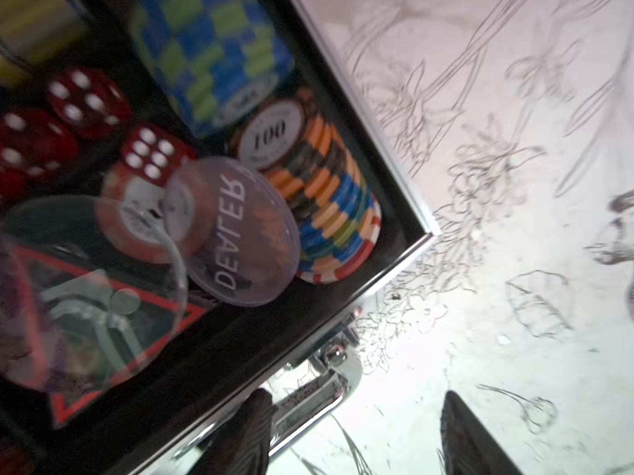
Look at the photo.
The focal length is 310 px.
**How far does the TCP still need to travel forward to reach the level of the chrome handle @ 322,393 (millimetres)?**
Approximately 34 millimeters

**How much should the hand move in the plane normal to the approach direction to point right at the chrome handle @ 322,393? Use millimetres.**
16 millimeters left, 38 millimeters down

